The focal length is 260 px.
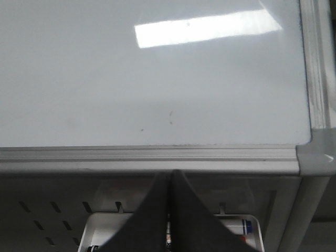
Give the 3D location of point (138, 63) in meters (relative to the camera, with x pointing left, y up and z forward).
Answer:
(0.026, 0.047, 0.210)

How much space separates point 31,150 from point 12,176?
0.026m

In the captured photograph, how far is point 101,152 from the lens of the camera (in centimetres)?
21.2

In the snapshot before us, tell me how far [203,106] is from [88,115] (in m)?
0.095

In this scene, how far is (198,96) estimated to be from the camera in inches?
8.12

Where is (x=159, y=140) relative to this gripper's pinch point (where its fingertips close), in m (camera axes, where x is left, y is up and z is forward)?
(0.009, 0.016, 0.085)

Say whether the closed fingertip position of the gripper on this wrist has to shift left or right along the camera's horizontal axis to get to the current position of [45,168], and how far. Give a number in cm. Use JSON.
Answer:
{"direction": "left", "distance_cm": 10.1}

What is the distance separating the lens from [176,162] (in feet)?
0.669

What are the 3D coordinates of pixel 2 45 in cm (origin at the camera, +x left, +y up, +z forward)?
(14.2, 6.4, 22.0)

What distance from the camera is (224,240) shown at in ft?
0.214

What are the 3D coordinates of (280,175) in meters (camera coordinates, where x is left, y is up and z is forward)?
(-0.086, -0.043, 0.202)

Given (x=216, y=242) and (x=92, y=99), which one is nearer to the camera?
(x=216, y=242)

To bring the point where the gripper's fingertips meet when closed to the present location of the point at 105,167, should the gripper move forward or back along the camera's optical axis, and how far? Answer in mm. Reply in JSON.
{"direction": "forward", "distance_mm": 87}

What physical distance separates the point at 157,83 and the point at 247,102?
0.074m

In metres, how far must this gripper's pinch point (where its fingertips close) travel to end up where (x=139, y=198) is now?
0.129

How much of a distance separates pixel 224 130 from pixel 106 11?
136 mm

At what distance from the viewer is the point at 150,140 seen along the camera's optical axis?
0.205 metres

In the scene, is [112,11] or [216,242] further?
[112,11]

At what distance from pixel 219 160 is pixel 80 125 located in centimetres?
11.7

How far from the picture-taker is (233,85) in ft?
0.671

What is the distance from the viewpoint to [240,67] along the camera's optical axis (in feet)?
0.678

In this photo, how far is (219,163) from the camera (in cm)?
20.3

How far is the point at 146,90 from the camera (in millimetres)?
209

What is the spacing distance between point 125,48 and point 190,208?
0.529 ft
